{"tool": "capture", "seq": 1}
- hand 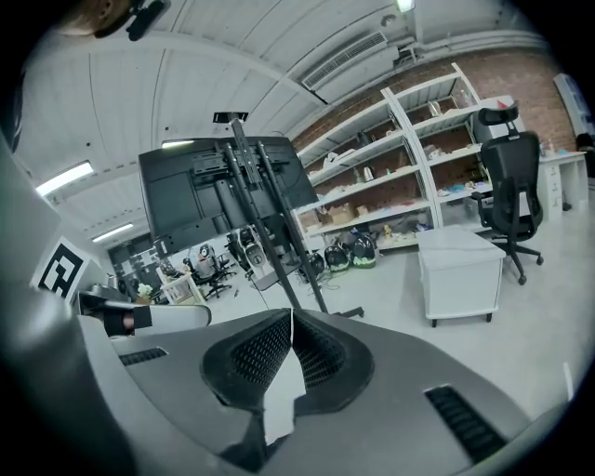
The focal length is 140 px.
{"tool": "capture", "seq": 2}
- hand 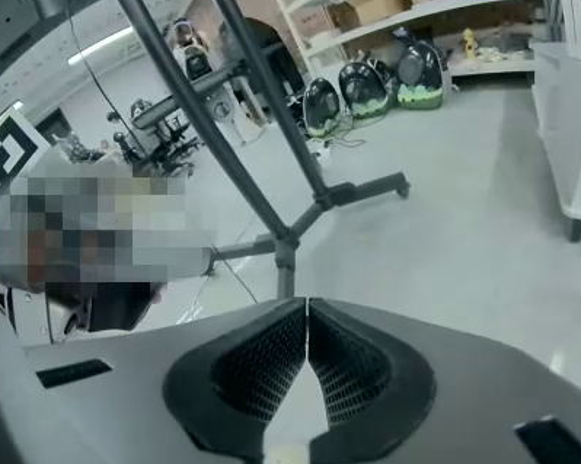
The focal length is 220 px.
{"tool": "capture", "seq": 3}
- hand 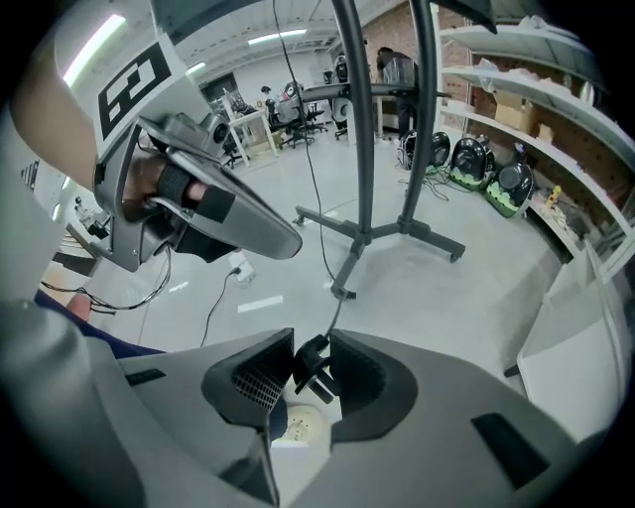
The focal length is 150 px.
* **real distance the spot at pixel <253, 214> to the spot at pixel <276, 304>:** 0.61 m
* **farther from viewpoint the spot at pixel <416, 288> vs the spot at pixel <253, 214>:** The spot at pixel <416, 288>
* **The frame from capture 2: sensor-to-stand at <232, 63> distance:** 0.48 m
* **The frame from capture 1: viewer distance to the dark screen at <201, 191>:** 0.72 m
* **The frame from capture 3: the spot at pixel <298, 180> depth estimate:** 1.39 m
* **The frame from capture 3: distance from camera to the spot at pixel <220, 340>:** 0.56 m
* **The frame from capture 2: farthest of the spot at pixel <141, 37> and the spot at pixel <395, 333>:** The spot at pixel <141, 37>
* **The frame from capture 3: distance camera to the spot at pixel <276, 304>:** 0.63 m
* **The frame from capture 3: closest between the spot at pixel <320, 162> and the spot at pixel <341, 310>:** The spot at pixel <341, 310>
